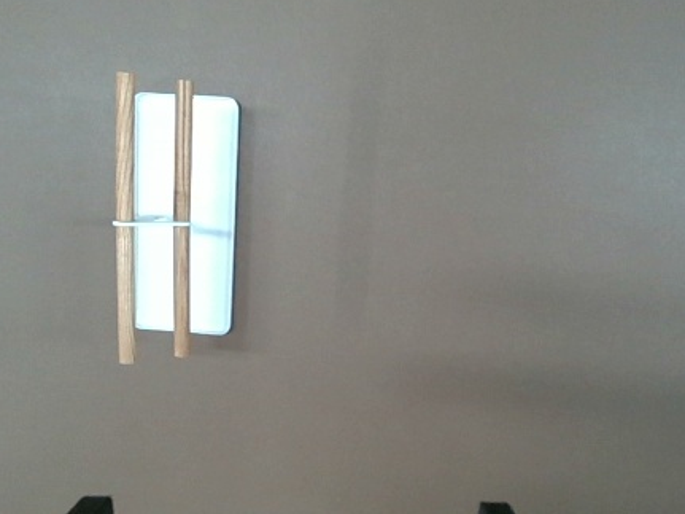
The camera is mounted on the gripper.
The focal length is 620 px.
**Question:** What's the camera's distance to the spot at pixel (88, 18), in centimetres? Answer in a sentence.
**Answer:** The spot at pixel (88, 18) sits 62 centimetres from the camera.

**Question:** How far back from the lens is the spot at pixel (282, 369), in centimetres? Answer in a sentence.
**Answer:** Relative to the camera, the spot at pixel (282, 369) sits at a depth of 65 centimetres.

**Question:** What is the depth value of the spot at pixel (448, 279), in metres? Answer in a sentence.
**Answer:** The distance from the camera to the spot at pixel (448, 279) is 0.64 metres.

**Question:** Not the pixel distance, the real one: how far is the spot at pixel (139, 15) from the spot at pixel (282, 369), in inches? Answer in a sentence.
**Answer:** The vector from the spot at pixel (139, 15) to the spot at pixel (282, 369) has a length of 15 inches.

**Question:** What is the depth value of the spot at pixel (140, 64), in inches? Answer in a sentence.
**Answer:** The distance between the lens and the spot at pixel (140, 64) is 25 inches.

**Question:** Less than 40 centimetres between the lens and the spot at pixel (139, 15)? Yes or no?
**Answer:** No.

